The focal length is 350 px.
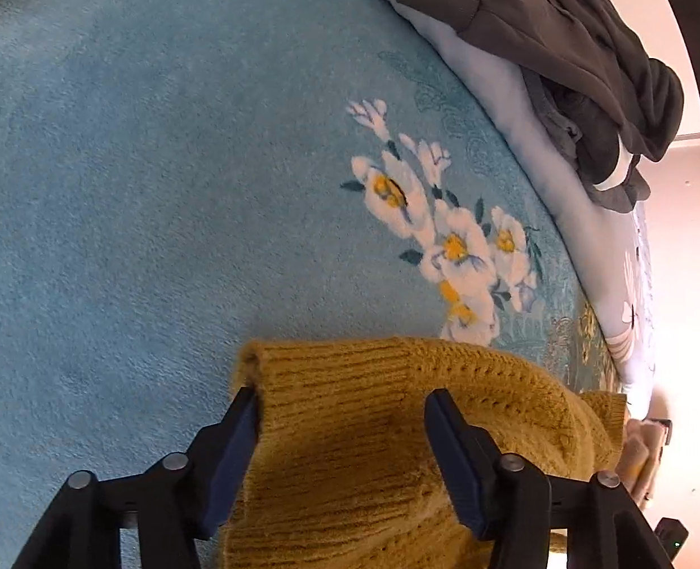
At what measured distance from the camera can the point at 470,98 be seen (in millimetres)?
264

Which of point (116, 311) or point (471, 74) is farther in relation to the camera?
point (471, 74)

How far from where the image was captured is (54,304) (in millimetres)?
89

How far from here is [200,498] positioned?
0.200 ft

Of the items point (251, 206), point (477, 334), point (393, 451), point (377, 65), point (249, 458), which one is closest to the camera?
point (249, 458)

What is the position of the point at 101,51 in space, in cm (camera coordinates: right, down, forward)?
(-10.7, -10.5, 9.6)

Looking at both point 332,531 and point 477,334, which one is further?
point 477,334

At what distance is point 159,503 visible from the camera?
0.179 feet

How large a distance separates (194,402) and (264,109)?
13.5cm

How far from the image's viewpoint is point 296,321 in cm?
15.3

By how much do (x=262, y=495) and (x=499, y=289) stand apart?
0.23 m

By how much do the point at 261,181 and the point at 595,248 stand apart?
16.66 inches

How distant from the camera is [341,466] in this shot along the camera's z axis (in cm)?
11.5

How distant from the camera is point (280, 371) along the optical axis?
0.366ft

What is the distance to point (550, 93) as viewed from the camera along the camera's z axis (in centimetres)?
22.5

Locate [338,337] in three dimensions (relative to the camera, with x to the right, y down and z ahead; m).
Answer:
(-0.006, 0.026, 0.166)

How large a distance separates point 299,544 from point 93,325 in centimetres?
10.7

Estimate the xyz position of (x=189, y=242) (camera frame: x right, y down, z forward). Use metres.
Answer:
(-0.062, -0.017, 0.124)

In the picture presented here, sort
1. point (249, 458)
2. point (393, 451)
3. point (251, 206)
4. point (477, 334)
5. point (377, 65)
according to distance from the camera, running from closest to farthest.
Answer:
1. point (249, 458)
2. point (393, 451)
3. point (251, 206)
4. point (377, 65)
5. point (477, 334)

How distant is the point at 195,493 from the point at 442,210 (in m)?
0.21

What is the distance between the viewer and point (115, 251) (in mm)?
105

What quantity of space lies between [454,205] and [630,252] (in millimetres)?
638

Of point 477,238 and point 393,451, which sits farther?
point 477,238
